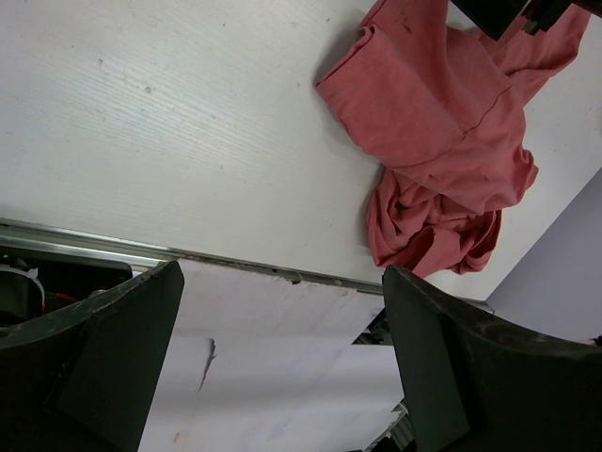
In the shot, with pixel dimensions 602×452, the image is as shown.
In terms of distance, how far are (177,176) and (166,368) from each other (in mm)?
280

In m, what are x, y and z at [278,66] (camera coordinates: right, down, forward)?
(-0.012, -0.135, 0.304)

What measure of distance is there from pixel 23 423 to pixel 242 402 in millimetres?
593

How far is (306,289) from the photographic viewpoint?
482 mm

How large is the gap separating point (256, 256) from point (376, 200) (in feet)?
0.506

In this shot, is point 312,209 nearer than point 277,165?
No

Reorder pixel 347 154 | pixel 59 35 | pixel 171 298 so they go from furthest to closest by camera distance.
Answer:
pixel 347 154, pixel 59 35, pixel 171 298

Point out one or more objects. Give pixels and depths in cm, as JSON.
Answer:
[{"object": "metal rail", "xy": [234, 258], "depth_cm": 40.4}]

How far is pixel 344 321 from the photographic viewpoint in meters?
0.578

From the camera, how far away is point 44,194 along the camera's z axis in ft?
0.920

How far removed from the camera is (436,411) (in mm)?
93

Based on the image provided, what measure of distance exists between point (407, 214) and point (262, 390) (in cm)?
38.3

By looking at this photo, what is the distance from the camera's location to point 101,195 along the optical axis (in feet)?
0.985

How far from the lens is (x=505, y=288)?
0.823 meters

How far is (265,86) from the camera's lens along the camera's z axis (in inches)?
12.16

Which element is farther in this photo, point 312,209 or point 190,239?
point 312,209

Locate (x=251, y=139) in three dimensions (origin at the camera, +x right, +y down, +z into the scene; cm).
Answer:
(-3.8, -8.0, 33.2)

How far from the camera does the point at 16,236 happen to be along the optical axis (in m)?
0.287
